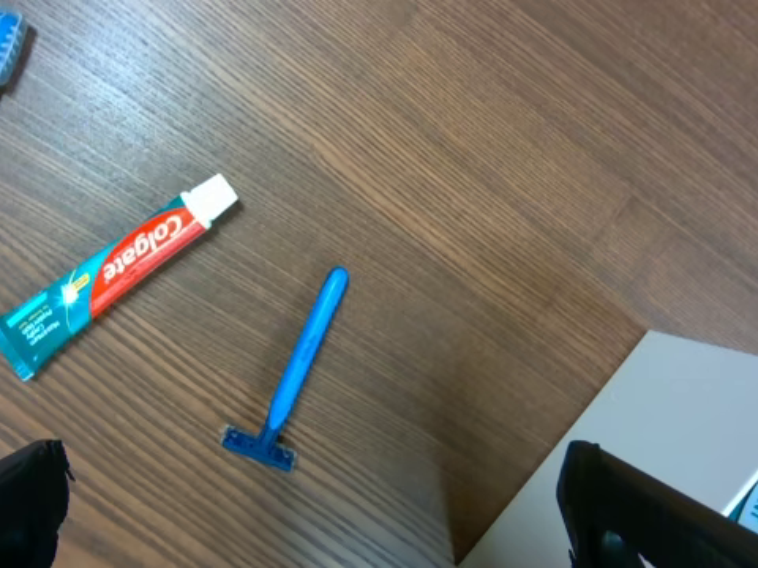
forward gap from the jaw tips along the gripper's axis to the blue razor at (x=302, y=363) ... 6 inches
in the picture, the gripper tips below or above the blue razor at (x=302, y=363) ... below
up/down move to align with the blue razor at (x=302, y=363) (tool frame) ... 3 inches down
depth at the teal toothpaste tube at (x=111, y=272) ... 10 inches
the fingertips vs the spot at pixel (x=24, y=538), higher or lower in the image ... higher
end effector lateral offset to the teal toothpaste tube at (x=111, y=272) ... 4 inches left
